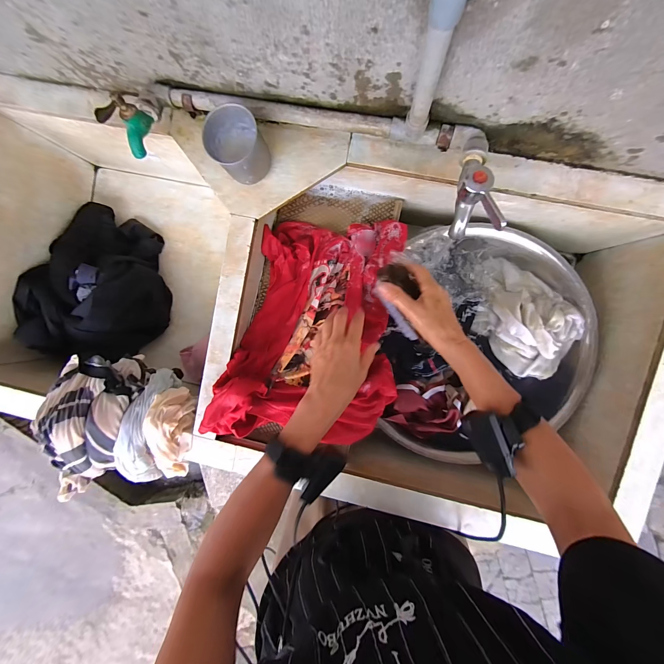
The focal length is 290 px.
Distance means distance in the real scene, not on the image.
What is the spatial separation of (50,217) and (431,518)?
947 mm

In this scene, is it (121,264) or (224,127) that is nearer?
(224,127)

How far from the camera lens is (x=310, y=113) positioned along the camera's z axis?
371 millimetres

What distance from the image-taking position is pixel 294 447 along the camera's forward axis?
1.076 feet

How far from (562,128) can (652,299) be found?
29.5cm

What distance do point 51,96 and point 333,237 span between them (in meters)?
0.478

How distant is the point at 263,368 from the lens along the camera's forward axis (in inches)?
18.30

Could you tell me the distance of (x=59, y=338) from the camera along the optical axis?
573 mm

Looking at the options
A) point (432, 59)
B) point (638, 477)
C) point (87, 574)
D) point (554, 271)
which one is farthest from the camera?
point (87, 574)

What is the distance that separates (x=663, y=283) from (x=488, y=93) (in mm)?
376

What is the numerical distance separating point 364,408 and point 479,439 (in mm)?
191

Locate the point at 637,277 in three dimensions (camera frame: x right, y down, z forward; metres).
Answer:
(0.479, -0.085, 0.451)

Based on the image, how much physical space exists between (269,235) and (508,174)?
35.6cm

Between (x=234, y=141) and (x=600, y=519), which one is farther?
(x=234, y=141)

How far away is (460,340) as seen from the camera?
0.360 meters

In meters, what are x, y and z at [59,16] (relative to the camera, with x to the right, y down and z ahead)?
(-0.304, -0.352, 0.322)

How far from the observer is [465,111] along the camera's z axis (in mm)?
328

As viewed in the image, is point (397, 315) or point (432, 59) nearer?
point (432, 59)

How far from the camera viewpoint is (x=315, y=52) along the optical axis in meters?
0.294

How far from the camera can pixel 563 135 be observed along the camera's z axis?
0.334m

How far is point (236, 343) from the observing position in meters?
0.462

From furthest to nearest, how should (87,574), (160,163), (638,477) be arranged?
(87,574) → (160,163) → (638,477)

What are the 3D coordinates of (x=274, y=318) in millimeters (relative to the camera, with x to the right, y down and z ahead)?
(-98, -22, 489)
